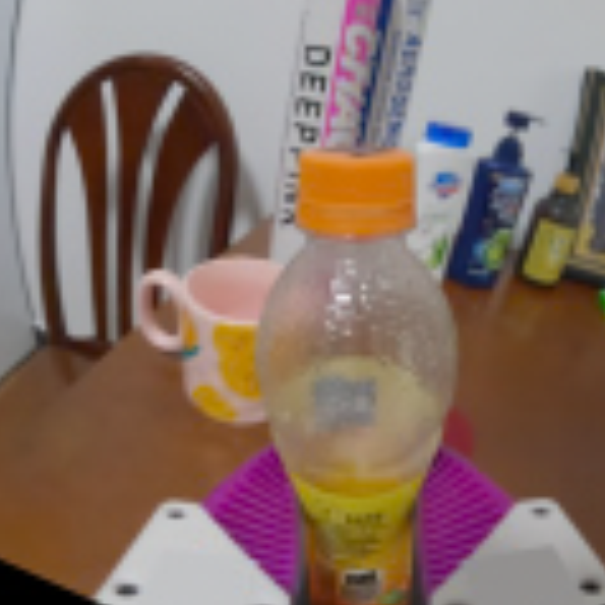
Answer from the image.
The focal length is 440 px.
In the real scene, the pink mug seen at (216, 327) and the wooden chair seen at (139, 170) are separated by 56 cm, point to point.
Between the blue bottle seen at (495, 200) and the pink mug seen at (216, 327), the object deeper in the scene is the blue bottle.
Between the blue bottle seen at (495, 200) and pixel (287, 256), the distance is 27 cm.
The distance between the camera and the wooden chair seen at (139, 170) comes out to 73 cm.
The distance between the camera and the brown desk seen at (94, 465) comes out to 27 cm.
